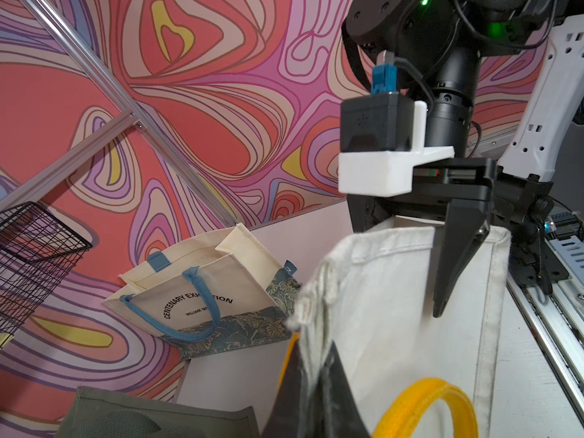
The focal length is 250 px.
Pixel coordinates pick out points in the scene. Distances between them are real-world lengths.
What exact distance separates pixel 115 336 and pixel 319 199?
2.060 ft

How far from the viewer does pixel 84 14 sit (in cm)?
57.8

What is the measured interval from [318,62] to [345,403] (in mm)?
635

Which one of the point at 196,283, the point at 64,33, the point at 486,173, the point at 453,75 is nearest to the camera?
the point at 486,173

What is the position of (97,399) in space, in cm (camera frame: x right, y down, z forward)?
(-22.4, 19.5, 30.7)

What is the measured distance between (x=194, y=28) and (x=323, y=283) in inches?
26.42

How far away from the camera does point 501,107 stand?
576 mm

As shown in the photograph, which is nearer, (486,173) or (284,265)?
(486,173)

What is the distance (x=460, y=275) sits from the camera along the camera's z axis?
0.583 feet

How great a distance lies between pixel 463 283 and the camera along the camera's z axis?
0.18 m

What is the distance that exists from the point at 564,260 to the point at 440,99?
1.384ft

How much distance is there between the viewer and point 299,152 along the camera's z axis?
0.73 meters

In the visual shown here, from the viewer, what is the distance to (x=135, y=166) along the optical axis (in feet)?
2.28

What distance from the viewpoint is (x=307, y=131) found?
0.68 meters

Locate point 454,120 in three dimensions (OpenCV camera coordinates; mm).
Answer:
(128, -72, 180)

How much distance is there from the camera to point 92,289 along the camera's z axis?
549 mm

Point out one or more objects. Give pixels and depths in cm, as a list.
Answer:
- cloth (396, 303): 14.2 cm

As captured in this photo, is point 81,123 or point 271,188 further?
point 271,188
